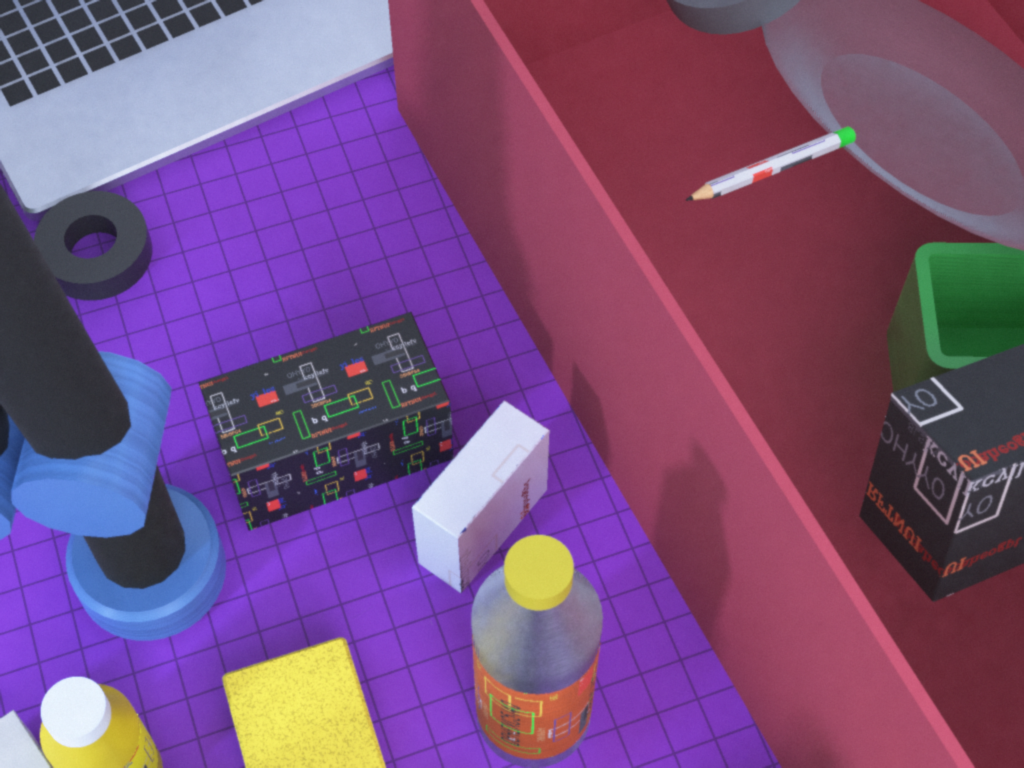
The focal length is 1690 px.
**For this image, determine the depth of point (261, 89).
1: 23.9 cm
2: 232.3 cm
3: 51.0 cm
4: 108.8 cm**
4

**Q: distance between point (809, 631) and point (261, 89)?
1: 9.6 cm
2: 53.7 cm
3: 30.3 cm
4: 17.0 cm**
2

**Camera distance of the box at (481, 496)?
1: 87.6 cm
2: 60.7 cm**
1

**From the camera, how far is the bottle at (535, 654)?
1: 75.4 cm
2: 245.1 cm
3: 165.5 cm
4: 111.7 cm**
1

